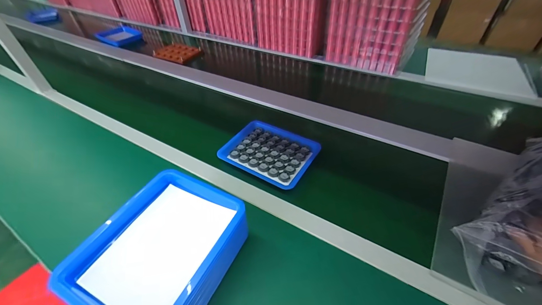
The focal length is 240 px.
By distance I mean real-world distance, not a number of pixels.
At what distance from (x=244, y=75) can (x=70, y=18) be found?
1617 mm

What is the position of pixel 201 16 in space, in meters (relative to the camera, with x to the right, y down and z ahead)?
(-0.362, -0.711, 1.253)

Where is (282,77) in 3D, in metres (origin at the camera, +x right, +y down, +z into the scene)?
(0.054, -0.367, 1.169)

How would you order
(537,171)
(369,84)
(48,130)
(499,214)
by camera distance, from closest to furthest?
(499,214)
(537,171)
(369,84)
(48,130)

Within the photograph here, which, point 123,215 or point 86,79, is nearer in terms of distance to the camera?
point 123,215

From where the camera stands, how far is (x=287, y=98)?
1.27m

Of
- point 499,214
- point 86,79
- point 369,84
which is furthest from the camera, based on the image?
point 86,79

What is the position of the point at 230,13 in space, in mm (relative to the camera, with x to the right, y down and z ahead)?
(-190, -662, 1139)

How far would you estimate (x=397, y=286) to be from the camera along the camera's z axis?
1.280 ft

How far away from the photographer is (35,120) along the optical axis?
1.06 m

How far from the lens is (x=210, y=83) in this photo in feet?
4.61

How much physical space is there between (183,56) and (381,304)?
3.747 feet

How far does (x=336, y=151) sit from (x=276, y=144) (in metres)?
0.48

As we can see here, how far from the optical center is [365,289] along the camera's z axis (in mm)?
390

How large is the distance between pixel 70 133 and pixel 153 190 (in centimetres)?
97.9

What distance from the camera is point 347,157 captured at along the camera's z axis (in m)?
0.97

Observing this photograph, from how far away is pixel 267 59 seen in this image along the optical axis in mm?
1149

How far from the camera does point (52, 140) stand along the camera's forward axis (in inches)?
42.69

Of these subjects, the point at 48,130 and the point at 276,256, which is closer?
the point at 276,256

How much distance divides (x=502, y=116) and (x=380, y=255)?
1.02 metres

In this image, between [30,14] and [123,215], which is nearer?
[123,215]

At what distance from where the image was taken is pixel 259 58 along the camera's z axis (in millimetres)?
1184

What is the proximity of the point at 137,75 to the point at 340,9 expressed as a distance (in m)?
1.43
